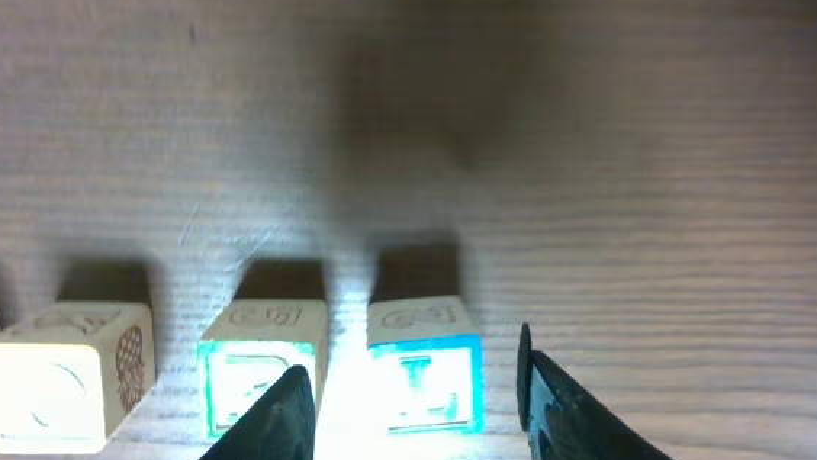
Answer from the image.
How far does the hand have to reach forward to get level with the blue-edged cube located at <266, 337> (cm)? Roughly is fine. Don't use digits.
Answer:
three centimetres
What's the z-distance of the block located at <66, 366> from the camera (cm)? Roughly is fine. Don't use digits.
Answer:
twelve centimetres
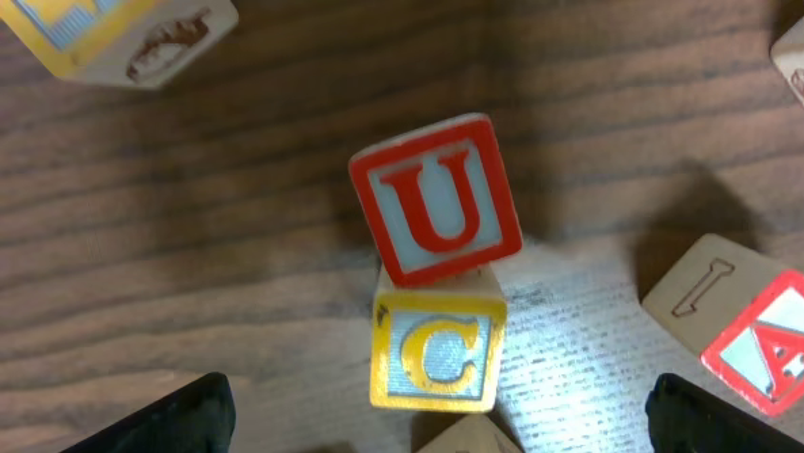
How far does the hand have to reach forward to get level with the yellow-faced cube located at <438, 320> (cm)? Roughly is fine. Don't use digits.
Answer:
one centimetre
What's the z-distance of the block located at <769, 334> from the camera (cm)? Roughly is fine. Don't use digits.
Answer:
ten centimetres
